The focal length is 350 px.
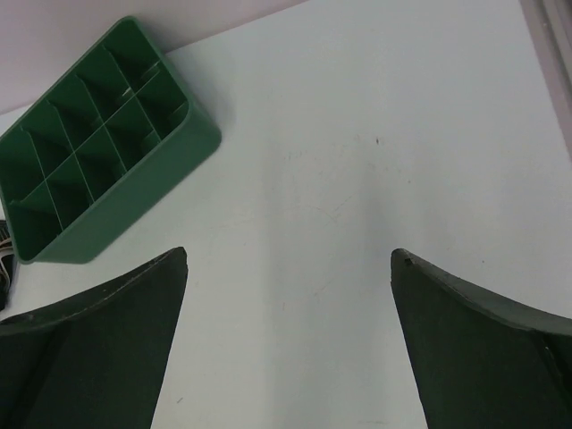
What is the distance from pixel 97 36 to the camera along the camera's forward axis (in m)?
0.524

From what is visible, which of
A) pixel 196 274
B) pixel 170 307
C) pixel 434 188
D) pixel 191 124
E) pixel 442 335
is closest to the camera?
pixel 442 335

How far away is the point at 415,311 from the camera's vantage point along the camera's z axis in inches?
4.70

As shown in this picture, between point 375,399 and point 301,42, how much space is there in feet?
1.480

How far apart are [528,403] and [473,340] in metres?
0.018

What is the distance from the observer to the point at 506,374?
0.069 metres

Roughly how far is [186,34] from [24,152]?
1.022 feet

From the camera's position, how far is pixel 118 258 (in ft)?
1.635

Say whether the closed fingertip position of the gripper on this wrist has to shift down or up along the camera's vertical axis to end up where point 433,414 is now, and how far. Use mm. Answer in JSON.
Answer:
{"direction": "down", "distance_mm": 45}

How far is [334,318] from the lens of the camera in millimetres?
370

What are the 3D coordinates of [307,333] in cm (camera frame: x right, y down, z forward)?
(2.1, 13.0, 37.5)

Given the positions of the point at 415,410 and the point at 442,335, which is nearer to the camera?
the point at 442,335

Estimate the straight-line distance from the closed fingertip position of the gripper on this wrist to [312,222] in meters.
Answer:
0.260

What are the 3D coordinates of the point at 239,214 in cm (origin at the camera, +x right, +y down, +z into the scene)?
(-6.0, 0.2, 44.7)

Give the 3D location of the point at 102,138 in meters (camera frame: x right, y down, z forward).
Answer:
(-0.254, -0.101, 0.480)

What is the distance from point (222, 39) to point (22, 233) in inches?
15.76

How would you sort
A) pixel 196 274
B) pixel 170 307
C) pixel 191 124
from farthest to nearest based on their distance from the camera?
1. pixel 196 274
2. pixel 191 124
3. pixel 170 307

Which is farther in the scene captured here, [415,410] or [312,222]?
[312,222]

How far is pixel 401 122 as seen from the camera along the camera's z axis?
0.405 metres

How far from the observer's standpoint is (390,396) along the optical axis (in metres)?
0.331

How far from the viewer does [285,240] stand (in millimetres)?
413

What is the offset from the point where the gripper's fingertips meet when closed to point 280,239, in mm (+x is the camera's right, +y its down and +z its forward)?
(-8, 15, 267)

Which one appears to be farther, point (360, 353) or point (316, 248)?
point (316, 248)

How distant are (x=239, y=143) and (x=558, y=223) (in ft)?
1.211

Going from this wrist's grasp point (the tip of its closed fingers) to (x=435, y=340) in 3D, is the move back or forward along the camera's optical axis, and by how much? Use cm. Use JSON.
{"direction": "back", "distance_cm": 4.7}

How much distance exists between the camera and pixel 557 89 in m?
0.363

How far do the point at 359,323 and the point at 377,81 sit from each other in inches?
11.30
